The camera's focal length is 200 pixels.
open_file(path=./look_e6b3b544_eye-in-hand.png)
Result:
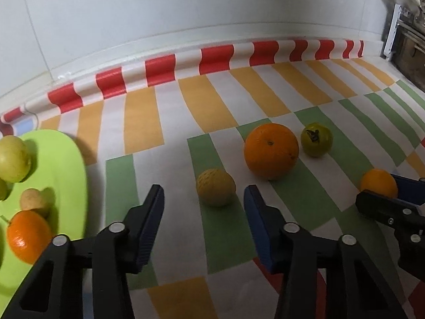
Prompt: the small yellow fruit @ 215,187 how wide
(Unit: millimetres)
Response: 27 mm

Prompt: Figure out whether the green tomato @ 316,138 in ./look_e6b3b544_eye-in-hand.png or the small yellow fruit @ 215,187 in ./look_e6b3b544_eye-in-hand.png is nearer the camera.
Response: the small yellow fruit

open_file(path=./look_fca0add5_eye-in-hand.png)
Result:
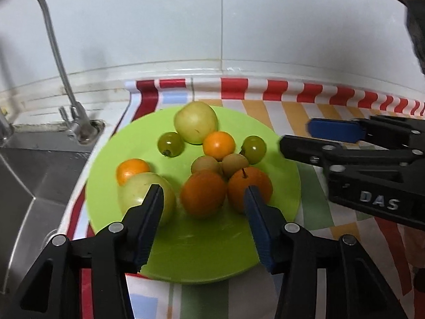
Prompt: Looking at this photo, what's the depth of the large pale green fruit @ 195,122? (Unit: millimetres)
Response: 221 mm

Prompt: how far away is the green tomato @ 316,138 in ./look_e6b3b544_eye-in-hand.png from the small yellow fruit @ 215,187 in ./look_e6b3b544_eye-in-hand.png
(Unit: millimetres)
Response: 93 mm

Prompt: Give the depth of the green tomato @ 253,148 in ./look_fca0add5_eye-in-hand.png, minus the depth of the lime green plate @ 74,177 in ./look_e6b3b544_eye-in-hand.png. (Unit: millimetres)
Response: 58 mm

